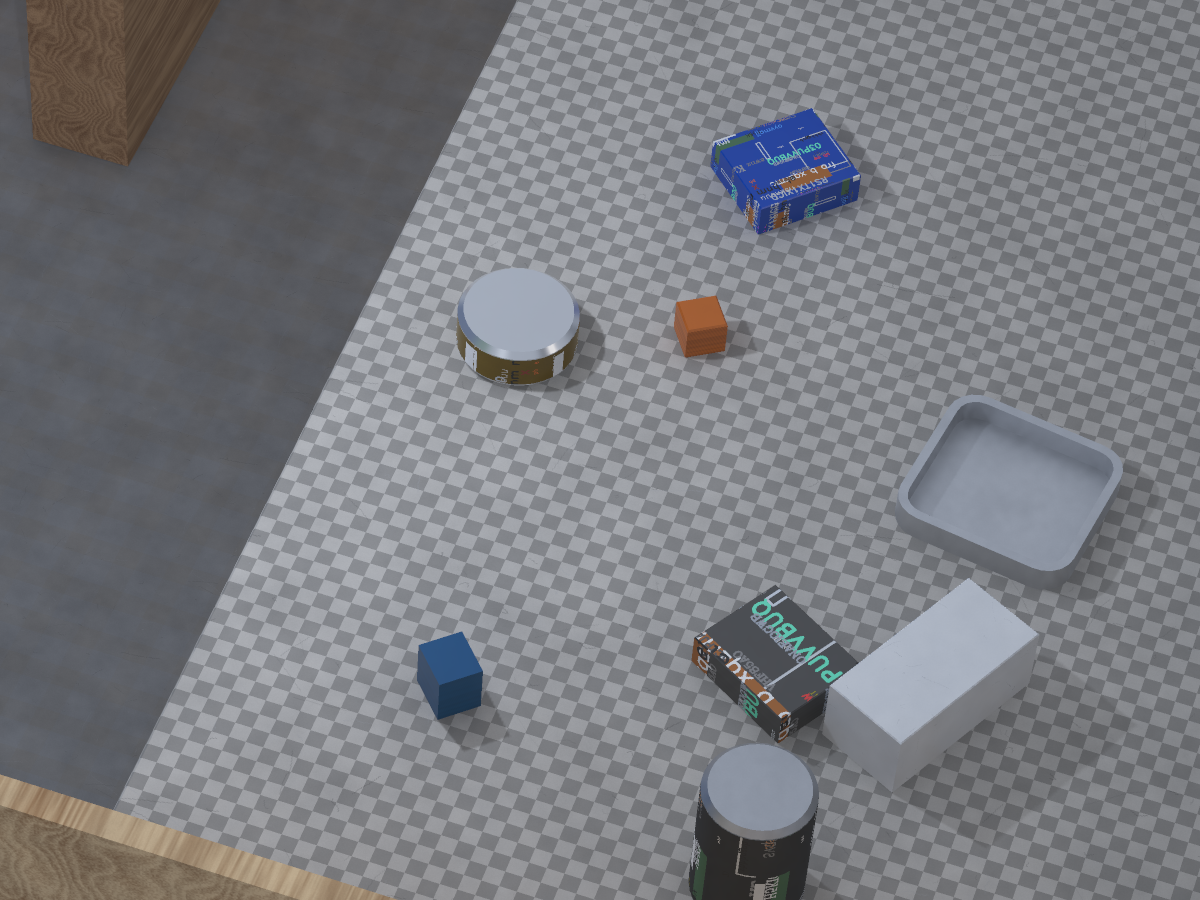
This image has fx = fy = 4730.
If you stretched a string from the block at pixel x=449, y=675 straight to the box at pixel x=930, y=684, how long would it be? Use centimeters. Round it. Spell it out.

thirty-one centimetres

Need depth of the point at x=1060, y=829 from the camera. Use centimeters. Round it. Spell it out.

three hundred six centimetres

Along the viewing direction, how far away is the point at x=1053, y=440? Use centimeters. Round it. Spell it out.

three hundred twenty-six centimetres

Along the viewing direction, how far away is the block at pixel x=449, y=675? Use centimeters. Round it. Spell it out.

three hundred seven centimetres

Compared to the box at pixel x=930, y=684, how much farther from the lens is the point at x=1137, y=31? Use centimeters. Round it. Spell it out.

forty-seven centimetres

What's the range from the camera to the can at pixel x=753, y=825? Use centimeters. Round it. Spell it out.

two hundred ninety-two centimetres

